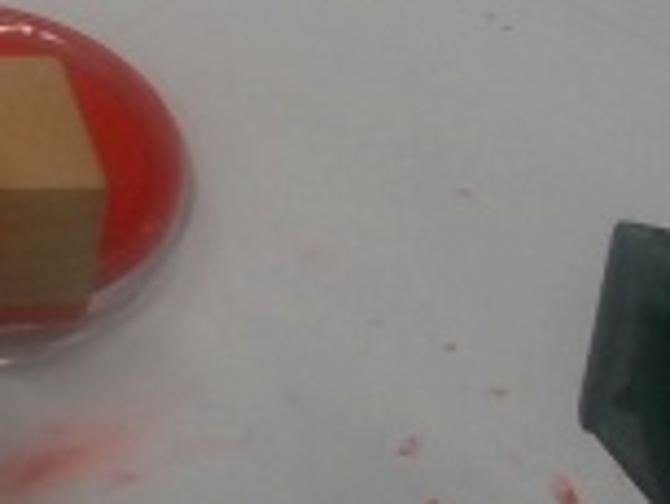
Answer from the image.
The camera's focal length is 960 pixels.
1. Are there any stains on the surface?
Yes, reddish ones.
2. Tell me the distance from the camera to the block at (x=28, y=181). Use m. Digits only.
0.115
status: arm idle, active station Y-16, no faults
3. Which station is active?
The active station is Y-16.
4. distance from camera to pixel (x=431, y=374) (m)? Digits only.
0.177
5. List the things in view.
A tan block, a round red dish, a dark grey-green object and a whitish surface with red marks.
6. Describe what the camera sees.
A tan wooden-looking block sits in a round red dish with a clear rim on a pale surface with red smears, and a dark object pokes in at the right.
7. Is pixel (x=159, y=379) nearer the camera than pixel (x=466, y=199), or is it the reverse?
pixel (x=159, y=379)
